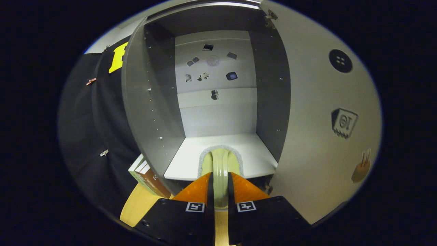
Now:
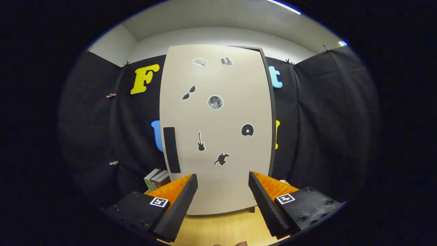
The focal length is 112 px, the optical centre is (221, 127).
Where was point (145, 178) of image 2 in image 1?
[129, 170]
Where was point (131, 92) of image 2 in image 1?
[110, 71]
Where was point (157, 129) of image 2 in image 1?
hidden
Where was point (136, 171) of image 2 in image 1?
[128, 157]
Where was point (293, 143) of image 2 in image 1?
hidden
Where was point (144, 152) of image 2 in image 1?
[131, 134]
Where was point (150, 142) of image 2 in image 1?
hidden
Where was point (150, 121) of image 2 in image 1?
hidden
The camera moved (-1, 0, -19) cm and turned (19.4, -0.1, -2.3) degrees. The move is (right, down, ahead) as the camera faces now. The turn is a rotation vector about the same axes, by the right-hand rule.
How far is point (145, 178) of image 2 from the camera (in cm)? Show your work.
Same point in image 1: (129, 170)
Lens distortion: too large to triangulate
Depth by eye ≈ 44.9 cm
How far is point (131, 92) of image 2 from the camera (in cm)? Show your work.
Same point in image 1: (110, 71)
Lens distortion: too large to triangulate
Depth by eye ≈ 69.6 cm
